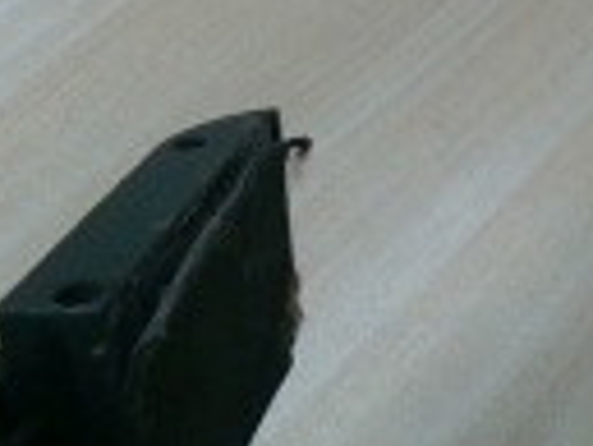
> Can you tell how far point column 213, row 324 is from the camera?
8.5 cm
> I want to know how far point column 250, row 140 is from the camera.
9.5 cm
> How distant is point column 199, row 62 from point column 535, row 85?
6.3 cm
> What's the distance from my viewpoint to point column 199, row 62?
19.4 cm
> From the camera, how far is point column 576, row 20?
18.2 cm
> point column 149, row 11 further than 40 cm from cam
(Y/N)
N
